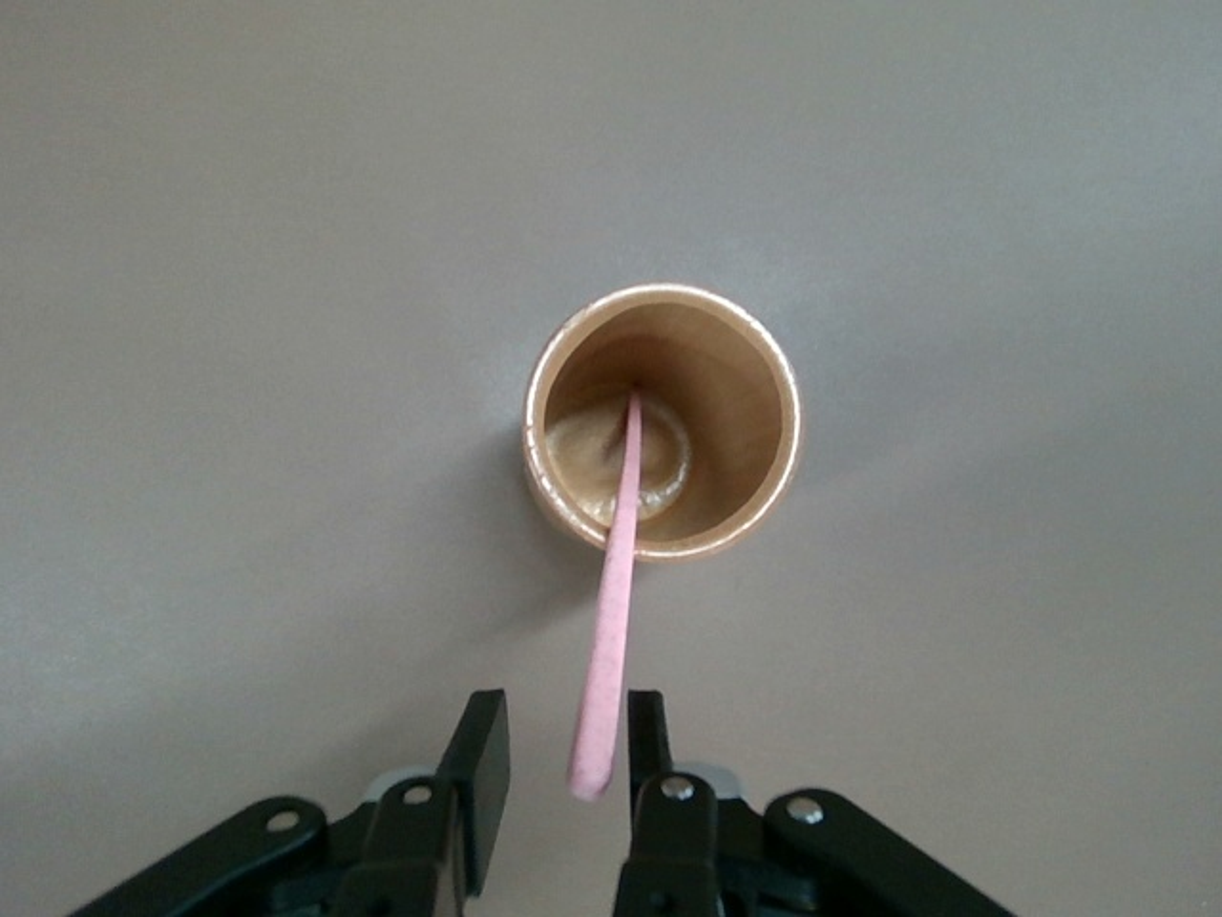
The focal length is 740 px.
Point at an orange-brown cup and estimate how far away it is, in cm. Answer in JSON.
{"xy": [711, 373], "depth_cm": 25.6}
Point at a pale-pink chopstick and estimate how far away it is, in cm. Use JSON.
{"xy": [592, 763], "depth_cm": 13.0}
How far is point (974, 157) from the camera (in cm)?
35.0
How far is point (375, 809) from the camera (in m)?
0.12
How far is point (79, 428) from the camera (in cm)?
30.0
